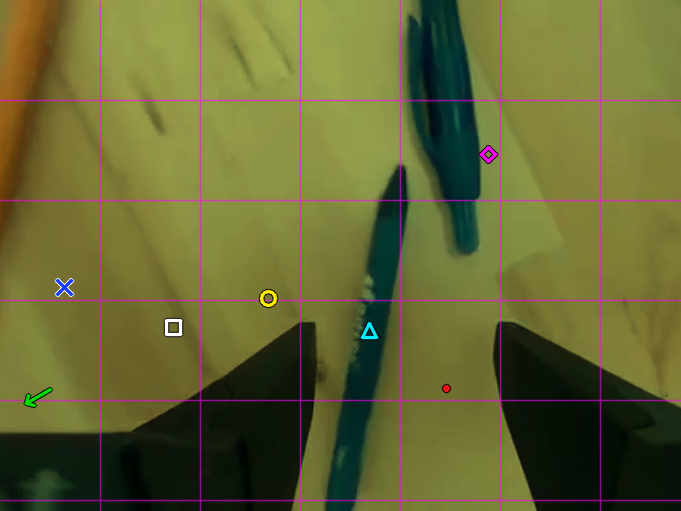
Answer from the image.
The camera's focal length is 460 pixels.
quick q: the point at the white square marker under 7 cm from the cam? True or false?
False.
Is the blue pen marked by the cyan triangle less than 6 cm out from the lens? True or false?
False.
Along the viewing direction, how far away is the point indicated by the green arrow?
Approx. 11.7 cm.
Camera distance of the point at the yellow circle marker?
Approx. 11.6 cm.
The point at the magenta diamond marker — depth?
Approx. 11.5 cm.
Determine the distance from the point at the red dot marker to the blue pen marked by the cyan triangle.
Approx. 2.5 cm.
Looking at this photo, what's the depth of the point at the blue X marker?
Approx. 11.7 cm.
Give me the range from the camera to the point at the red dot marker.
Approx. 11.5 cm.
